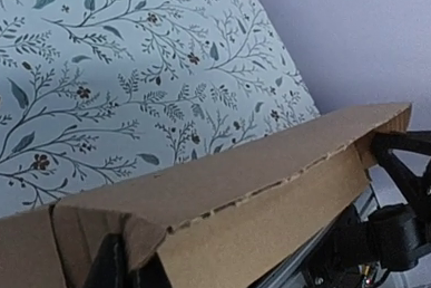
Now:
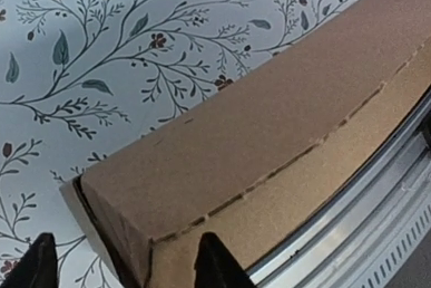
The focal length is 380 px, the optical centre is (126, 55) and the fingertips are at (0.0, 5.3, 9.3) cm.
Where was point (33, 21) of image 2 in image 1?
out of view
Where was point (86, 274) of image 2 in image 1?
out of view
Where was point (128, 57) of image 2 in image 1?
[6, 175]
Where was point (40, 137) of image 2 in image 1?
out of view
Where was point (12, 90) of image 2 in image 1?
out of view
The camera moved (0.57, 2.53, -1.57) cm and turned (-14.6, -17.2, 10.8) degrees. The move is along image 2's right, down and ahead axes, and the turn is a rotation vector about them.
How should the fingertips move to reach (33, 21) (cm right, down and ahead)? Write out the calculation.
Same point in image 1: out of view, so can't triangulate
Depth ≈ 33.2 cm
Right of the camera ≈ -8.3 cm
Down from the camera ≈ -3.0 cm
Offset = (right, down, depth) - fingertips = (-8.3, -3.0, 33.2) - (0.0, 5.3, 9.3) = (-8.3, -8.3, 23.9) cm
Between the fingers? no
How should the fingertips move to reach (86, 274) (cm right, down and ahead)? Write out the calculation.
Same point in image 1: out of view, so can't triangulate
Depth ≈ 26.4 cm
Right of the camera ≈ -3.2 cm
Down from the camera ≈ 17.1 cm
Offset = (right, down, depth) - fingertips = (-3.2, 17.1, 26.4) - (0.0, 5.3, 9.3) = (-3.2, 11.8, 17.1) cm
Between the fingers? no
